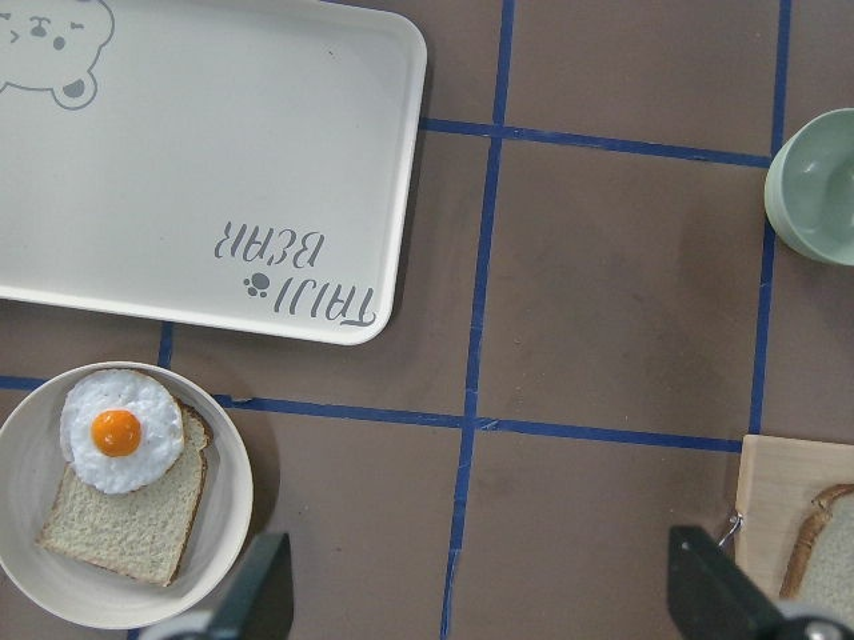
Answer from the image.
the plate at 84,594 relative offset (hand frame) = Left 28 cm, down 18 cm, forward 29 cm.
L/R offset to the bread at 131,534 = Left 24 cm.
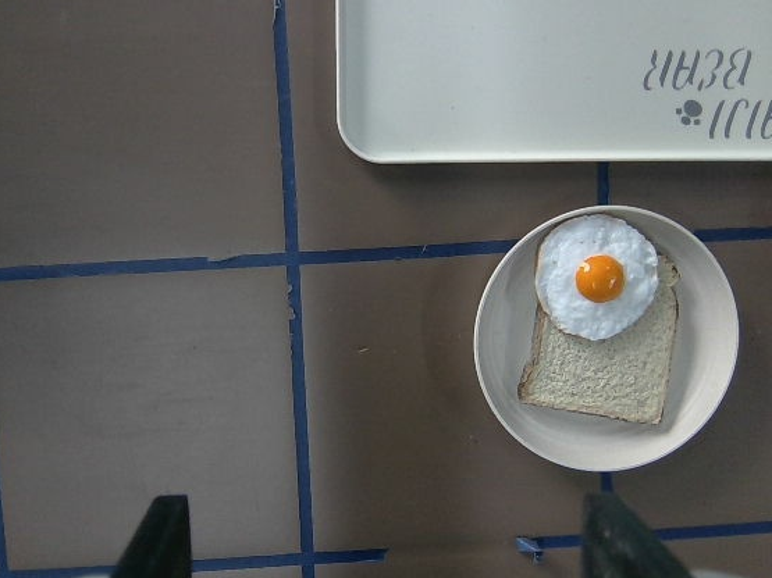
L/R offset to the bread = Right 20 cm.
